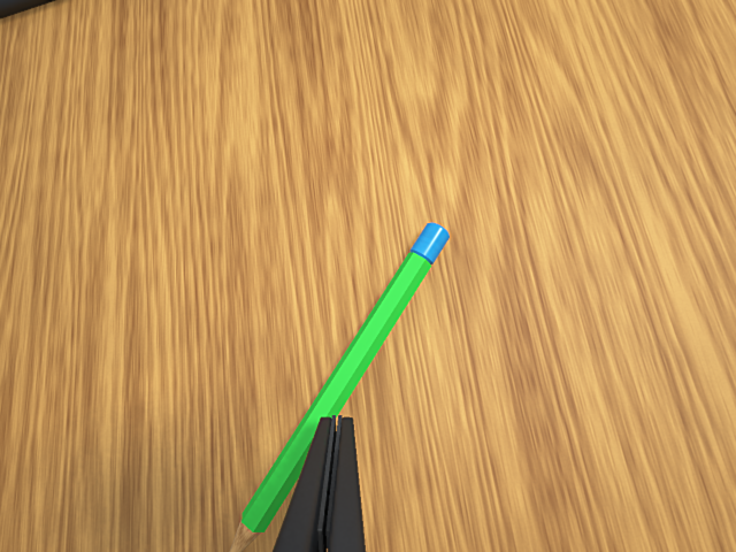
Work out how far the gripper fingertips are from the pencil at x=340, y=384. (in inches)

0.7in

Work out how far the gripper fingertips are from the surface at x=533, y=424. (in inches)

2.7in

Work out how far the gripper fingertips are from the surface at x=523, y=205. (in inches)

4.4in

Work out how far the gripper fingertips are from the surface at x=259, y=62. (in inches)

7.1in

